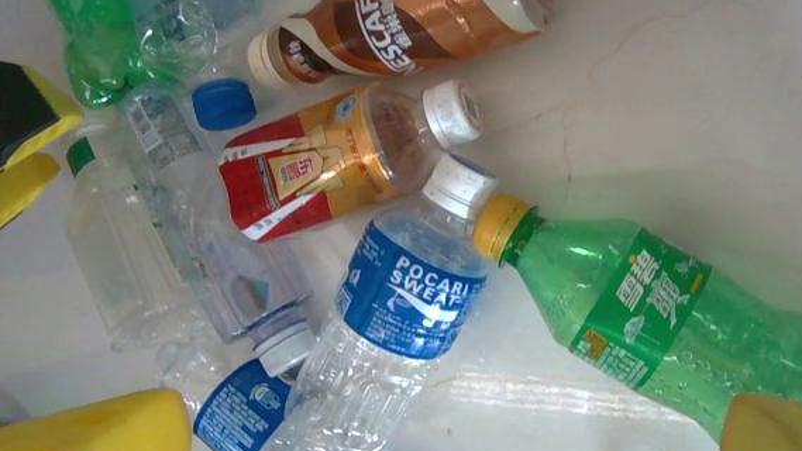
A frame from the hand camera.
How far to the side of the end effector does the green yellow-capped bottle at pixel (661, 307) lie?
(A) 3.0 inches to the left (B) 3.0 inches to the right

(B) 3.0 inches to the right

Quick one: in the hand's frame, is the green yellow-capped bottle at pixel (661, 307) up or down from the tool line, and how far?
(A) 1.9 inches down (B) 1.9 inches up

(A) 1.9 inches down

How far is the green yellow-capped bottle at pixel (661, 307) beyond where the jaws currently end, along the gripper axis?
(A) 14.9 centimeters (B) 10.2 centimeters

(B) 10.2 centimeters

